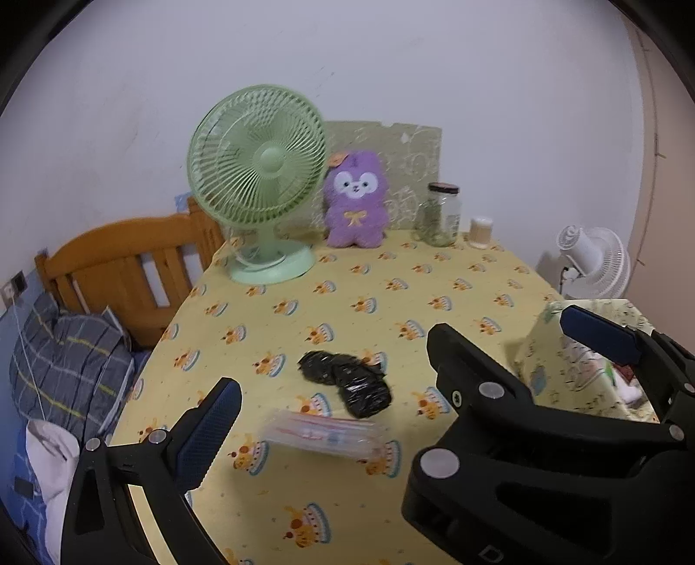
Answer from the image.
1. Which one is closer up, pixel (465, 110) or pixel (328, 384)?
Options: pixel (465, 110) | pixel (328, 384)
pixel (328, 384)
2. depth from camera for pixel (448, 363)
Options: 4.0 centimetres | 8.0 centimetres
8.0 centimetres
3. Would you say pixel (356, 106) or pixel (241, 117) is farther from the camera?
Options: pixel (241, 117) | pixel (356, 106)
pixel (356, 106)
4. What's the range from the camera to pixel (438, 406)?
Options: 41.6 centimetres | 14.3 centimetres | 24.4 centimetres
24.4 centimetres
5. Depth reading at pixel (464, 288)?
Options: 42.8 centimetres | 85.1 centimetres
42.8 centimetres
